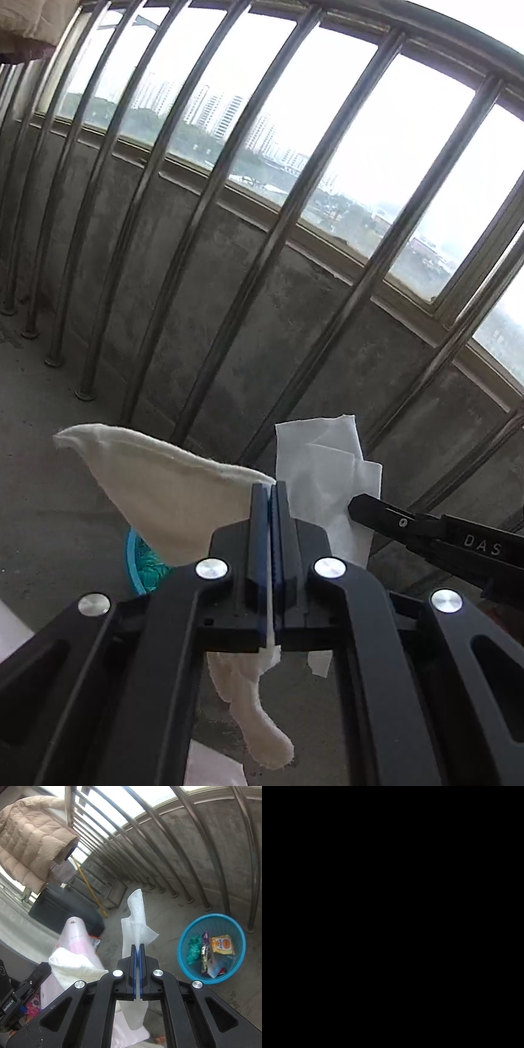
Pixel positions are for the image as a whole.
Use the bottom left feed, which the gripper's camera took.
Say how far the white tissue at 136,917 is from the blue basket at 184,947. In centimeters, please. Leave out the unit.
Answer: 37
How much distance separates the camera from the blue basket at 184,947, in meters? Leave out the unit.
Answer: 0.43
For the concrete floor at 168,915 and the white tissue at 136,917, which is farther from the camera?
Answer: concrete floor
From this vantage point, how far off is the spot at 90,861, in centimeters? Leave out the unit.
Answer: 153
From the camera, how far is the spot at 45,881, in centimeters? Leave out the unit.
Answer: 77
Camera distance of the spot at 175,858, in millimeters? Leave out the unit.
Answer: 627
